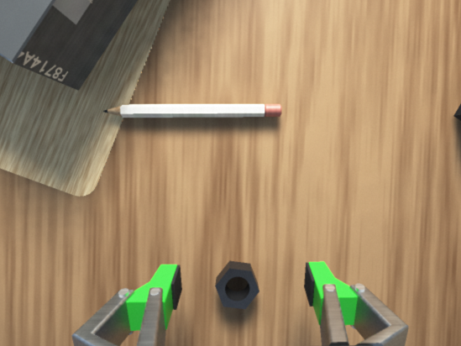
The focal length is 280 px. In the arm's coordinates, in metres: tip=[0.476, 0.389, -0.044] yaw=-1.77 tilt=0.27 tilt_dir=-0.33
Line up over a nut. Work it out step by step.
Nut: at (238, 296)
Going straight down, the gripper lands at: (241, 254)
Error right in the picture ~ -0.003 m
Error up in the picture ~ -0.026 m
Picture right, in the arm's axes = (cos(yaw), sin(yaw)) = (cos(-1.77), sin(-1.77)) = (-0.198, -0.980)
Picture up, in the arm's axes = (-sin(yaw), cos(yaw)) = (0.980, -0.198)
Move = error right * picture right + error up * picture up = -0.003 * (-0.198, -0.980) + (-0.026) * (0.980, -0.198) = (-0.025, 0.008) m
Goal = tip + move = (0.476, 0.389) + (-0.025, 0.008) = (0.451, 0.397) m
Distance to move = sqrt((-0.025)**2 + 0.008**2) = 0.026 m
Already lined up (within 0.02 m)? 0.026 >= 0.02, so no
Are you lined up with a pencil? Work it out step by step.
Pencil: at (196, 111)
Going straight down, the gripper lands at: (241, 254)
Error right in the picture ~ -0.029 m
Error up in the picture ~ 0.099 m
Picture right, in the arm's axes = (cos(yaw), sin(yaw)) = (cos(-1.77), sin(-1.77)) = (-0.198, -0.980)
Picture up, in the arm's axes = (-sin(yaw), cos(yaw)) = (0.980, -0.198)
Move = error right * picture right + error up * picture up = -0.029 * (-0.198, -0.980) + 0.099 * (0.980, -0.198) = (0.103, 0.009) m
Goal = tip + move = (0.476, 0.389) + (0.103, 0.009) = (0.579, 0.398) m
Distance to move = sqrt(0.103**2 + 0.009**2) = 0.103 m
Lined up (within 0.02 m)? 0.103 >= 0.02, so no
